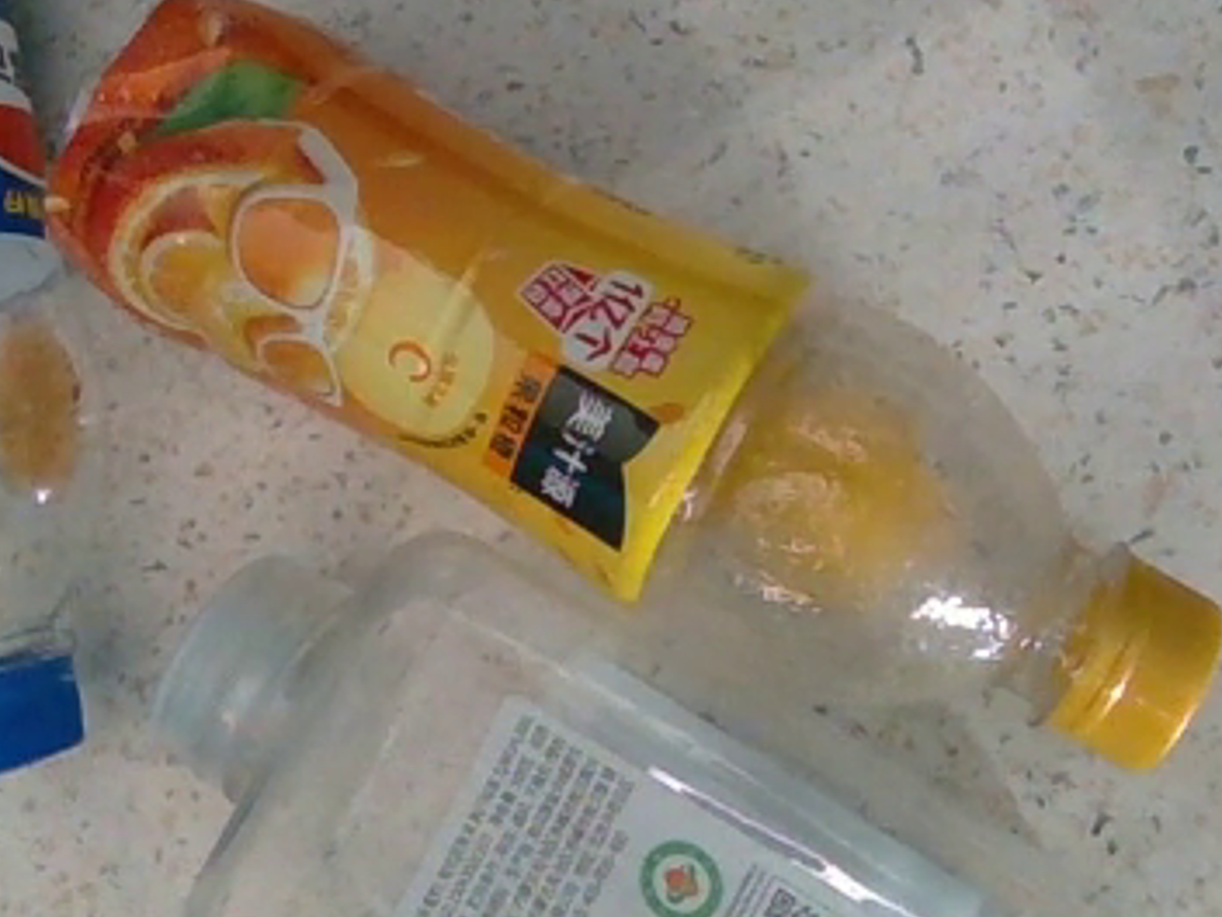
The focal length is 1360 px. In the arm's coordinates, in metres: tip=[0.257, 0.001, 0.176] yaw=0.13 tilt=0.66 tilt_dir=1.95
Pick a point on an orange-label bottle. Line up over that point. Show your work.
Orange-label bottle: pixel (265, 196)
Where the gripper would land: (773, 644)
Gap right in the image ≈ -0.078 m
Gap up in the image ≈ 0.072 m
Image right, in the arm's axes = (cos(yaw), sin(yaw)) = (cos(0.13), sin(0.13)) = (0.992, 0.130)
Image up, in the arm's axes = (-sin(yaw), cos(yaw)) = (-0.130, 0.992)
Move = gap right · image right + gap up · image up = -0.078 · (0.992, 0.130) + 0.072 · (-0.130, 0.992) = (-0.087, 0.061) m
Goal = tip + move = (0.257, 0.001) + (-0.087, 0.061) = (0.170, 0.062) m
Distance to move = √((-0.087)² + 0.061²) = 0.106 m
Lined up before the move (within 0.02 m)? 0.106 ≥ 0.02, so no
